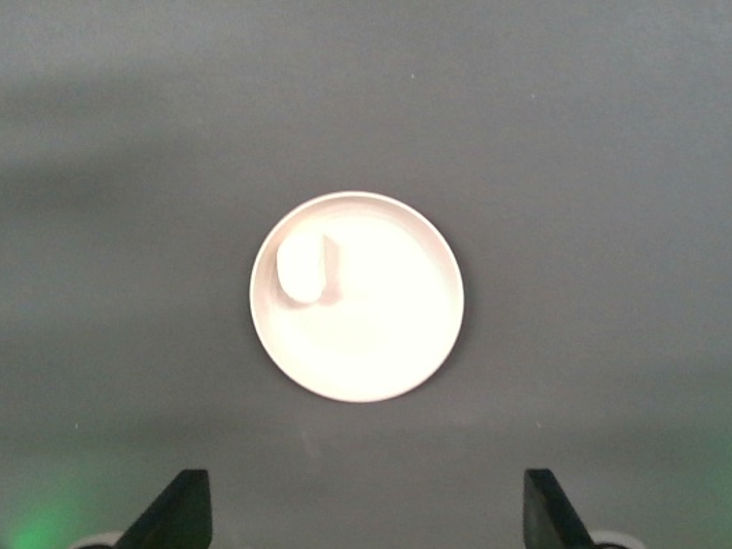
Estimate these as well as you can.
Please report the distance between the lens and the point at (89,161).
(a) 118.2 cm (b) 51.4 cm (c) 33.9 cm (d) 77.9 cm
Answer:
(b)
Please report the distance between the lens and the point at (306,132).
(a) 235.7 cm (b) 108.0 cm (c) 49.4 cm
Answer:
(c)
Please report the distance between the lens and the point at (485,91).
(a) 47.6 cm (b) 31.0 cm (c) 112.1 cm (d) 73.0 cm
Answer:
(a)
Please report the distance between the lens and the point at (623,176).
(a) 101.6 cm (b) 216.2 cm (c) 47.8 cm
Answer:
(c)
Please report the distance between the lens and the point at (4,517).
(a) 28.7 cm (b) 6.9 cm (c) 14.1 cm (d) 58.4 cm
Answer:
(d)
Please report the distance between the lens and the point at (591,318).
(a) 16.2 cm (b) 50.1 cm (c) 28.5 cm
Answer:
(b)
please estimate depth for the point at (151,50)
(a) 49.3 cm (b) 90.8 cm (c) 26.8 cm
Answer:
(a)
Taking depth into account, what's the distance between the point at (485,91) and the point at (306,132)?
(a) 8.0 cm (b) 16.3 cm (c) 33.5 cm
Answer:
(b)
